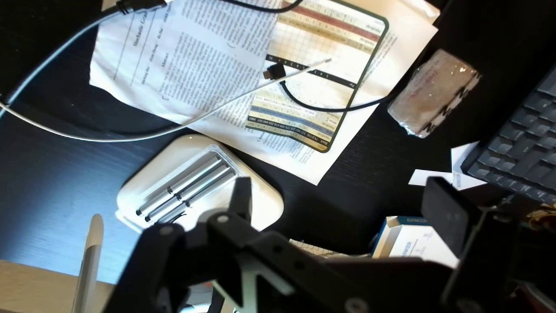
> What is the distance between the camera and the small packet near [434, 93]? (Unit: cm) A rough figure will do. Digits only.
30
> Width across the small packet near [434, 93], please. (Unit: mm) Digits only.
49
